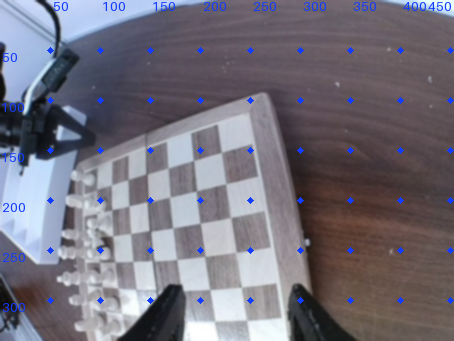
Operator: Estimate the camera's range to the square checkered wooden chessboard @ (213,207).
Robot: 21.4 cm.
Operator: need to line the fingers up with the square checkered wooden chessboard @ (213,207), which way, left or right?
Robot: Left.
